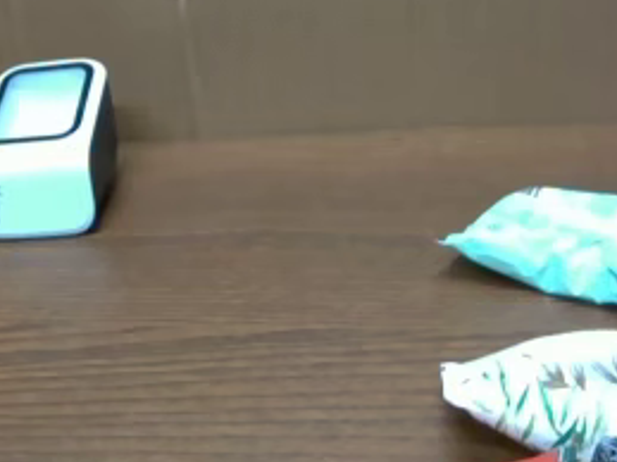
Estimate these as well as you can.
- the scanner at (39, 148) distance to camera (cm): 49
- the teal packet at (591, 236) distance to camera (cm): 42
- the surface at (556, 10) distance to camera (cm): 57
